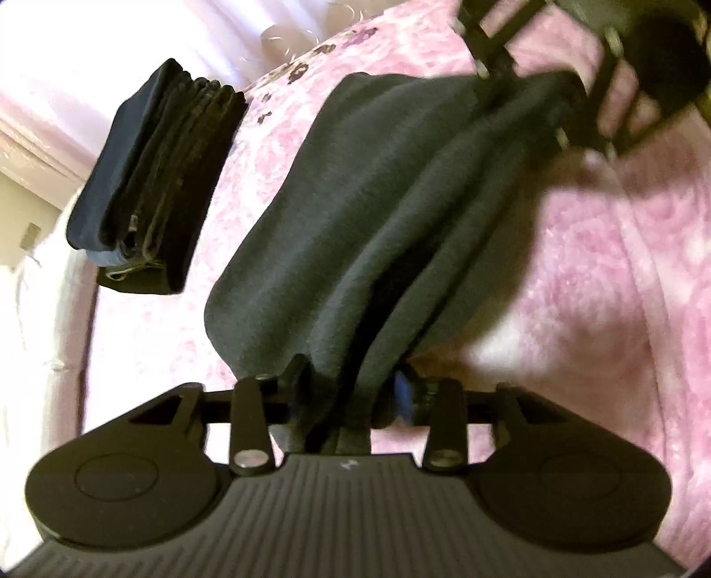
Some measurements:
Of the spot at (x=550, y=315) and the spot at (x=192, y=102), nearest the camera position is the spot at (x=550, y=315).
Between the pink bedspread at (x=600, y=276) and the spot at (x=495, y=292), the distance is 2.8 inches.
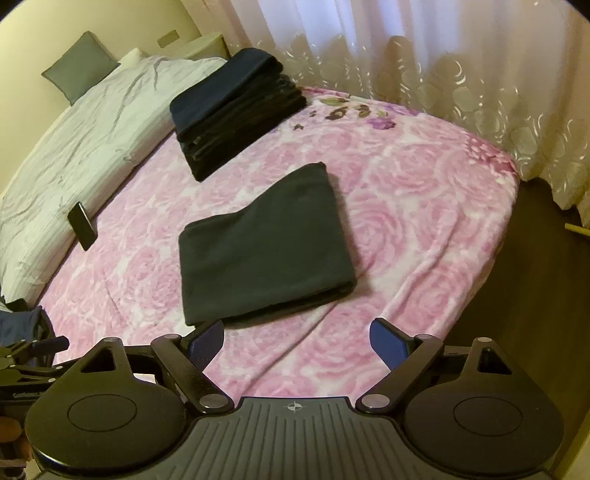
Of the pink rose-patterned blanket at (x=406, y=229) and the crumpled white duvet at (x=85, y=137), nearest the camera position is the pink rose-patterned blanket.
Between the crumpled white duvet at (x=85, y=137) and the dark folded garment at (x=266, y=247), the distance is 44.3 inches.
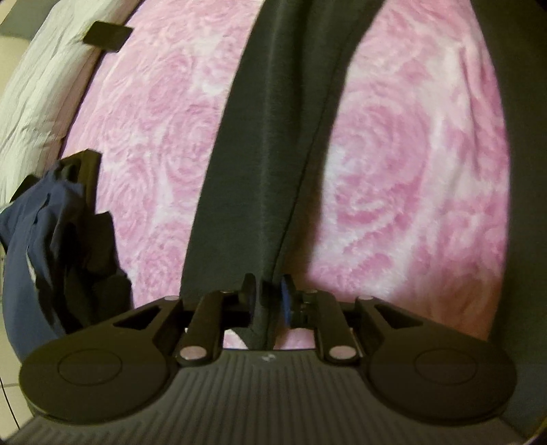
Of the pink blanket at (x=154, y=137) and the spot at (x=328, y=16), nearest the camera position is the spot at (x=328, y=16).
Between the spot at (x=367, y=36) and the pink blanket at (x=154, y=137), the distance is 10.7 inches.
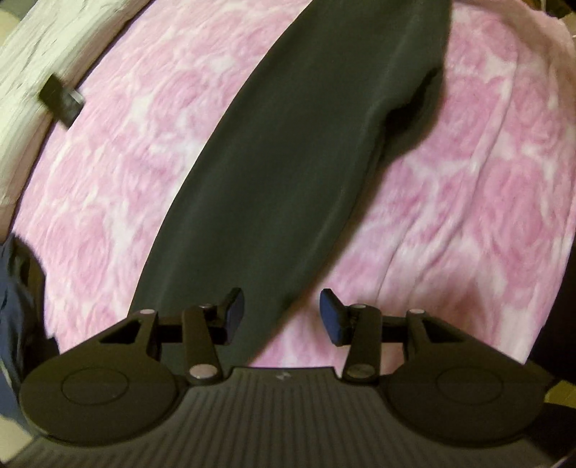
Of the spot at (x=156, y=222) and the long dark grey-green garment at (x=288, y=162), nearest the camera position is the long dark grey-green garment at (x=288, y=162).
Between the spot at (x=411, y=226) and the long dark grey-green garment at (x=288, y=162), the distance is 5.1 inches.
